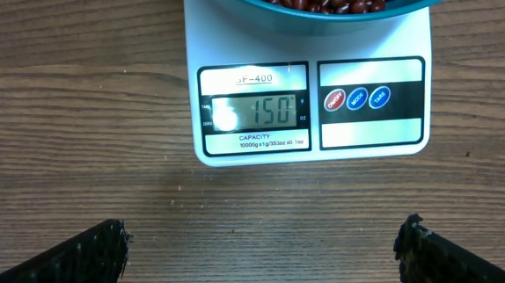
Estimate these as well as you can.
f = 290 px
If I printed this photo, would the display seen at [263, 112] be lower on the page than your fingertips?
No.
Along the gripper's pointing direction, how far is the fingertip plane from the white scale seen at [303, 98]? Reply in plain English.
Looking down the gripper's axis, the fingertips are behind the white scale seen at [303, 98] by 10.0 centimeters.
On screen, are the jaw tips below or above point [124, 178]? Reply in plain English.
In the 2D image, the jaw tips are below point [124, 178].
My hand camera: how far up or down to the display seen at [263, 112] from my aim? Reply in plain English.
From the hand camera's perspective, the display seen at [263, 112] is offset from the gripper centerline by 0.7 centimeters up.
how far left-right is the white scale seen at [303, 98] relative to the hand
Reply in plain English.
With respect to the gripper tips, the lateral displacement of the white scale seen at [303, 98] is 2.4 centimeters right.
